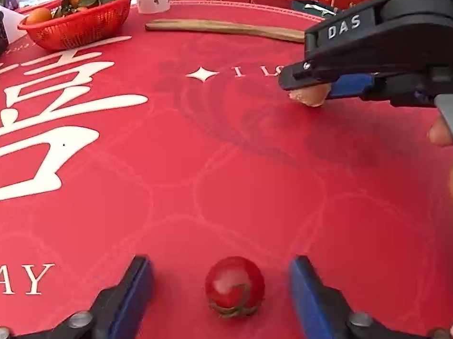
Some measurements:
Moving the small red tomato at pixel <234, 287> over to the walnut requires a horizontal shift in the frame to the right.
The way the small red tomato at pixel <234, 287> must go, vertically in the frame, to land at the walnut is up.
depth from camera, the small red tomato at pixel <234, 287> vs the walnut: closer
